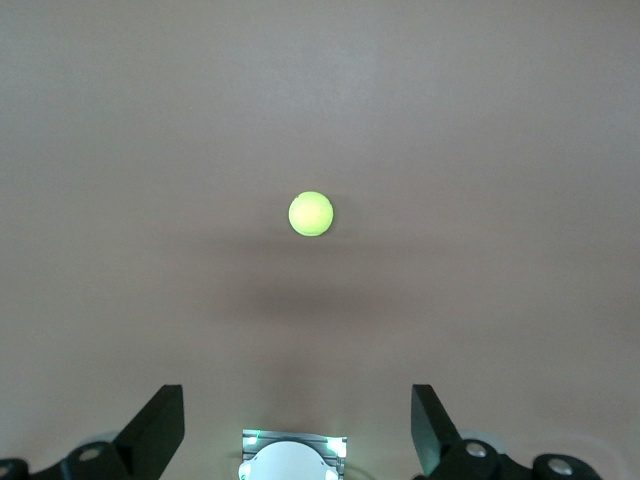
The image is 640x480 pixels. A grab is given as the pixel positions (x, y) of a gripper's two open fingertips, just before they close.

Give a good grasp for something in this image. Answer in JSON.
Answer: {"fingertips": [[284, 204], [337, 220]]}

